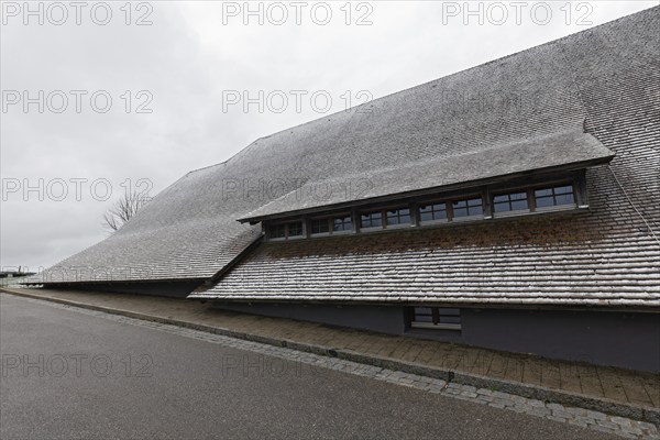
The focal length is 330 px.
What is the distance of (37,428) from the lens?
532 cm

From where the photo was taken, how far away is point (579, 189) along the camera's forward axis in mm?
8070

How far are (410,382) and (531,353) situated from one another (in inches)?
110

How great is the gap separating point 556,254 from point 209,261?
11843mm

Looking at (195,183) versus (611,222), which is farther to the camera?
(195,183)

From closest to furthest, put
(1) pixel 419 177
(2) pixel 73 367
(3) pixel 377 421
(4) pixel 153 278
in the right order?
(3) pixel 377 421 → (2) pixel 73 367 → (1) pixel 419 177 → (4) pixel 153 278

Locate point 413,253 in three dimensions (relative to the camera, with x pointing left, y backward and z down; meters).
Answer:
(-2.36, -9.44, 0.95)

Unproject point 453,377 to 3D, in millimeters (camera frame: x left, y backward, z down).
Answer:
(-2357, -6340, 3007)

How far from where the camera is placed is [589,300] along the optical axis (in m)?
6.09

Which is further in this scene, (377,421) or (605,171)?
(605,171)

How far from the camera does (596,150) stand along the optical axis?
7918 millimetres

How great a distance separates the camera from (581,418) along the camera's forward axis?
196 inches

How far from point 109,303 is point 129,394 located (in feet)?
37.3

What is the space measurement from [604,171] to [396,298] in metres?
6.43

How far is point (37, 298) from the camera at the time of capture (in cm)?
1895

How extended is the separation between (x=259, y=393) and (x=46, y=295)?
64.8 ft

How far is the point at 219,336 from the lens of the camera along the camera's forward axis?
10.0 meters

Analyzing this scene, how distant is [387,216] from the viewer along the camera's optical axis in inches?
437

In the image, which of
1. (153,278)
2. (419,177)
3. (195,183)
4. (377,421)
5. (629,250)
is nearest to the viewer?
(377,421)

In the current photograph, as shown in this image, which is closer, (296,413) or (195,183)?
(296,413)

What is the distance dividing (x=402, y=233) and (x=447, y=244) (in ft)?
5.57

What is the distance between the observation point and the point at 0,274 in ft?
114

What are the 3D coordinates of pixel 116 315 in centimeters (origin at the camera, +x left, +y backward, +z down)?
(874, -1359, 389)
